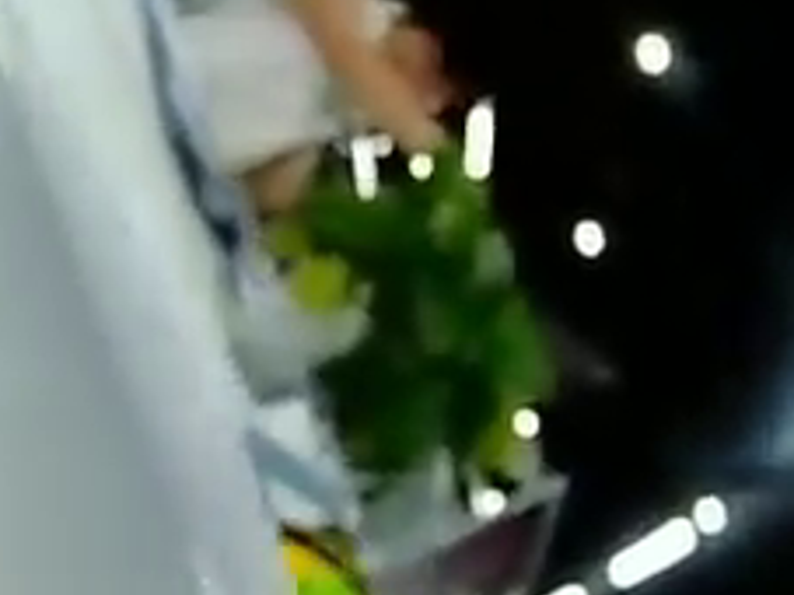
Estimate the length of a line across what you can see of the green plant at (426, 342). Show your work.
True size ~ 26.6 cm
Opposite edges: (374, 198), (474, 474)
Size in pixels = sqrt((474 - 374)**2 + (474 - 198)**2) = 294 px
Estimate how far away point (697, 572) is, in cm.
408.8
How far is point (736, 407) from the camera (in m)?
3.496
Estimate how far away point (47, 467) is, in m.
0.156
